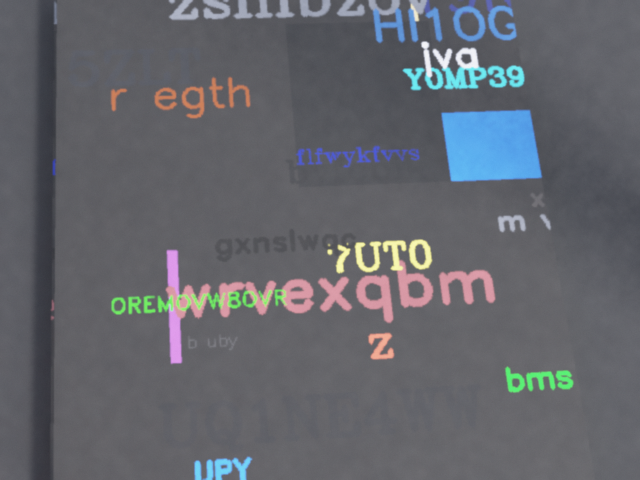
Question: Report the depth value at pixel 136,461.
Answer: 30.8 cm

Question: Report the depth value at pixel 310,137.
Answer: 35.3 cm

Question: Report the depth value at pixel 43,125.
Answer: 35.6 cm

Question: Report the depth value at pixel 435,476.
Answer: 31.4 cm

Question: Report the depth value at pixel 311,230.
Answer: 34.0 cm

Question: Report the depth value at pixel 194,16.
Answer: 36.6 cm

